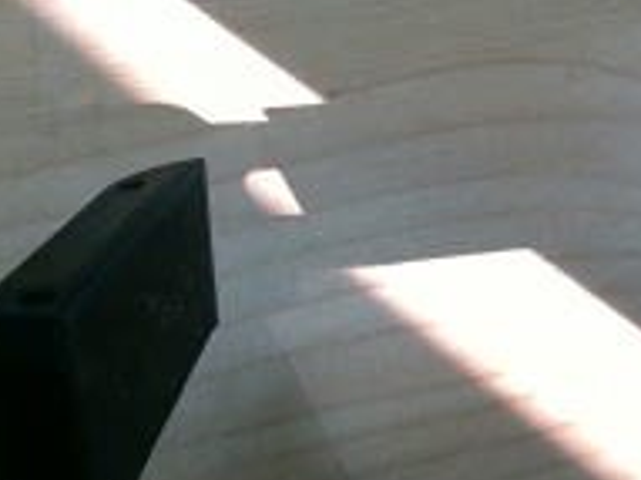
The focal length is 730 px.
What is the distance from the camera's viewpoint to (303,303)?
12.7cm

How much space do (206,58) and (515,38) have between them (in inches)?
2.50

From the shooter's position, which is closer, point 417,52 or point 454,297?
point 454,297

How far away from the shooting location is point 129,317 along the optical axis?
79 mm

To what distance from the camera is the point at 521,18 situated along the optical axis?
0.15 metres

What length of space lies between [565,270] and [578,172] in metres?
0.02

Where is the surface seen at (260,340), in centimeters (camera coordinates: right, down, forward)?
(-1.0, 1.7, 12.6)

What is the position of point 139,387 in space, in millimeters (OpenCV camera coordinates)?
(-19, 16, 82)

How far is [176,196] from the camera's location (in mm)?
90

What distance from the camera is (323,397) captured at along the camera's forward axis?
0.396 feet

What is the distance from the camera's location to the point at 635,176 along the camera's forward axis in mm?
130

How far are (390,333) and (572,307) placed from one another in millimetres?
31

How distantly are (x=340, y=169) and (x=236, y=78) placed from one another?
0.098ft

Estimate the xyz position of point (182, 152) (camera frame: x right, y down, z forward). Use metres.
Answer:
(-0.026, -0.017, 0.142)

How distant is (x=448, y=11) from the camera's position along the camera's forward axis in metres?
0.15

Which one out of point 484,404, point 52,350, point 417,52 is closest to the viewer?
point 52,350

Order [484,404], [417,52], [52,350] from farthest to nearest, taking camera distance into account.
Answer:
[417,52] → [484,404] → [52,350]

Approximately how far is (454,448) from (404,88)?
2.70 inches

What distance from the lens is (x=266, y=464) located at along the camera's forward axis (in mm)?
118

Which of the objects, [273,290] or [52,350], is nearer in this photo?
[52,350]

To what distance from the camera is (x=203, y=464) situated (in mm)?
119

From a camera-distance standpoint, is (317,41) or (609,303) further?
(317,41)

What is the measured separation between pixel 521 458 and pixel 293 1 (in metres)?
0.10
